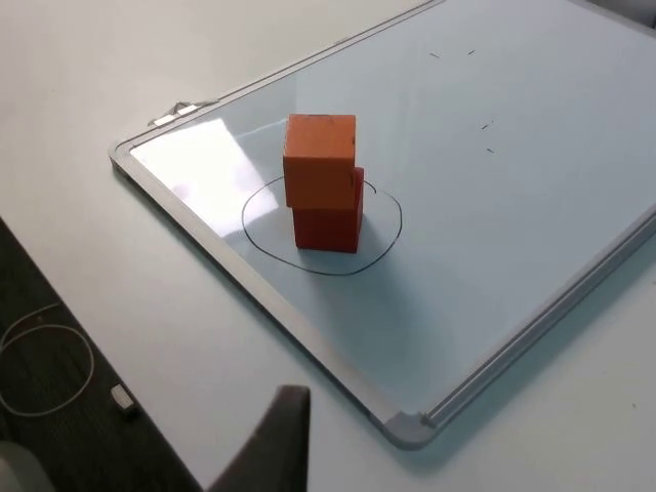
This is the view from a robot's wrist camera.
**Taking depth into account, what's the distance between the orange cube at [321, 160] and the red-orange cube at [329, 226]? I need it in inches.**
Around 2.6 in

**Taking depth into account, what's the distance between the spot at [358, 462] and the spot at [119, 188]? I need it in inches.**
Around 13.0 in

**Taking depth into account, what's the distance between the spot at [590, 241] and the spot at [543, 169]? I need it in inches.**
Around 3.6 in

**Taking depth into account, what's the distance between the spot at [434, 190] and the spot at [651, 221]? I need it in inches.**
Around 7.2 in

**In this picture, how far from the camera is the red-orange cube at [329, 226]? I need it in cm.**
Around 48.2 cm

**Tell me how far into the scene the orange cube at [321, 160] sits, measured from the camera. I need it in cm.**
Around 43.1 cm

